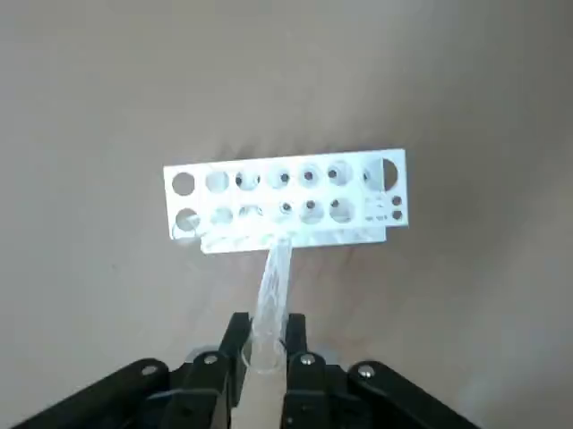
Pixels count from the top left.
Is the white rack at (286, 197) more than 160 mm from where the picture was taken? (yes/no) yes
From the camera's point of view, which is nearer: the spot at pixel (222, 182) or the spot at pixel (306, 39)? It looks like the spot at pixel (222, 182) is nearer.
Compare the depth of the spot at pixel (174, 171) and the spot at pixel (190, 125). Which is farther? My answer is the spot at pixel (190, 125).
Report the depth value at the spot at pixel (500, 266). It's about 405 mm away.
